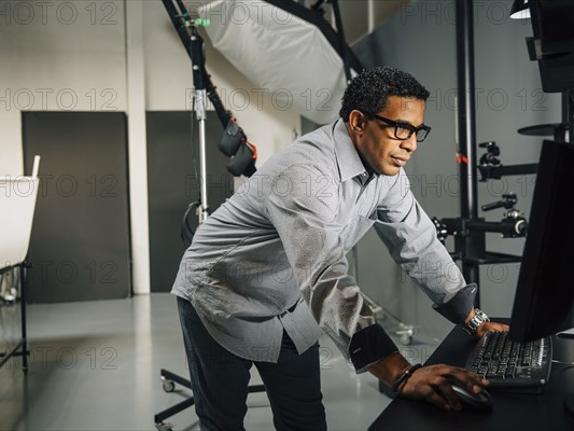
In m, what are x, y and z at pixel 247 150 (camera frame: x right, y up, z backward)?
(-0.21, 0.35, -3.32)

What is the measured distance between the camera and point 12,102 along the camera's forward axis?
5895 millimetres

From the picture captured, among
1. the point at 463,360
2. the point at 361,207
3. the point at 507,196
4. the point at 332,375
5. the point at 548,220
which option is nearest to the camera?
the point at 548,220

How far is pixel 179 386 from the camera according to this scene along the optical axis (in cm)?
324

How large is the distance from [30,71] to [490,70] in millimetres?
4577

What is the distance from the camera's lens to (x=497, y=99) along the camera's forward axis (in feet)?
10.1

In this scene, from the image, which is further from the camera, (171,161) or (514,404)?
(171,161)

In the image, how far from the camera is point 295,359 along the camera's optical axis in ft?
5.67

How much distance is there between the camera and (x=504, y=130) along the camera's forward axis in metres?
3.06

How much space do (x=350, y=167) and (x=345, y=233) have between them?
0.21m

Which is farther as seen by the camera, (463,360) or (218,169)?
(218,169)

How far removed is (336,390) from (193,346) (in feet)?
5.07

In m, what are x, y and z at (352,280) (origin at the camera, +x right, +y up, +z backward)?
(0.12, -0.12, -1.11)

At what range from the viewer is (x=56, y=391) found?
316 centimetres

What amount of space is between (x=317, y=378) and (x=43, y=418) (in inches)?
63.6

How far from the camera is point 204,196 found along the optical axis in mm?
2971

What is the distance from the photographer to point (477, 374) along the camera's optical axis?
1012 mm

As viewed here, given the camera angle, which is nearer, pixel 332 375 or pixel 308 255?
pixel 308 255

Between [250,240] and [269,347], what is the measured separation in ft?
1.08

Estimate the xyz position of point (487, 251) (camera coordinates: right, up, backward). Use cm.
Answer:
(96, -17, -297)

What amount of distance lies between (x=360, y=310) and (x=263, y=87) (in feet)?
14.1

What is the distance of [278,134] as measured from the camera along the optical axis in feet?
21.2

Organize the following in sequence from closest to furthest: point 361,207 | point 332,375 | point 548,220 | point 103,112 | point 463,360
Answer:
point 548,220 < point 463,360 < point 361,207 < point 332,375 < point 103,112
